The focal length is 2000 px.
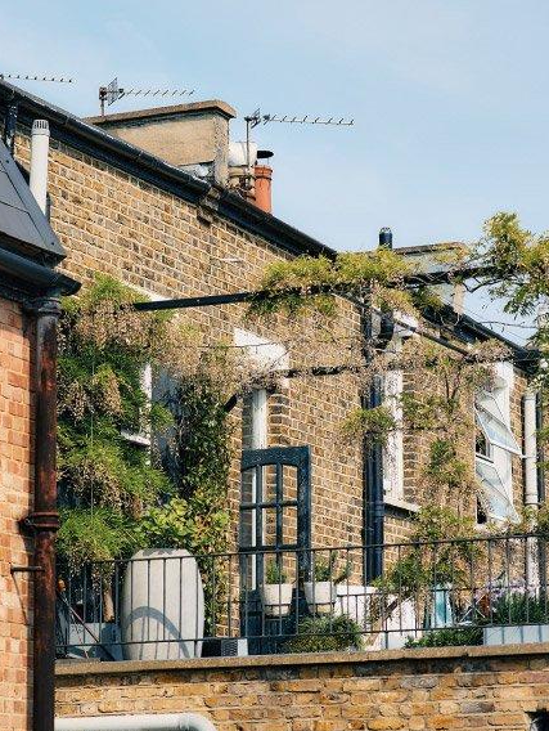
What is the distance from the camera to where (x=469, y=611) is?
1604 cm

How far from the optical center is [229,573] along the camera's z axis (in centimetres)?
1733

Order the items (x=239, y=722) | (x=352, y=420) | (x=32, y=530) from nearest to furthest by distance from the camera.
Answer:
(x=32, y=530) < (x=239, y=722) < (x=352, y=420)

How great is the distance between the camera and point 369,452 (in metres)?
21.7

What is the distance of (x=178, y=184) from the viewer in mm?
19537

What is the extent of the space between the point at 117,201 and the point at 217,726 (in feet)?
17.9

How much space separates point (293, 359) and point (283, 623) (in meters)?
2.88

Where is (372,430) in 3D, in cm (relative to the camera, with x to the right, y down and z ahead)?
(92, 61, 1877)

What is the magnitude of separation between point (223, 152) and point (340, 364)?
11.5 feet

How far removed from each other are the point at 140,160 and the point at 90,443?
3.05 m

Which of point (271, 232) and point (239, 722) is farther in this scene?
point (271, 232)

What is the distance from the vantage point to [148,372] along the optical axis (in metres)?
18.5

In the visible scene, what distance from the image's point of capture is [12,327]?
37.9 ft

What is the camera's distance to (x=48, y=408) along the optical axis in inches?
457

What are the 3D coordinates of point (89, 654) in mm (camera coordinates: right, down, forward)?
(-1541, 2402, 16645)

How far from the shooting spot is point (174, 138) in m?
21.7

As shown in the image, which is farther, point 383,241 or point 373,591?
point 383,241

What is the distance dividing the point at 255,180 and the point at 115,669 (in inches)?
342

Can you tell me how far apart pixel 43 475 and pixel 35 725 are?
4.61ft

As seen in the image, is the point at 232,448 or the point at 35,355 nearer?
the point at 35,355

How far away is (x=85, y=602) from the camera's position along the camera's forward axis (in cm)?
1700

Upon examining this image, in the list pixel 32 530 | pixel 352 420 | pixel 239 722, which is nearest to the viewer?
pixel 32 530

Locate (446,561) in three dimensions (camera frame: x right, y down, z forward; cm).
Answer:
(149, 170, 1739)
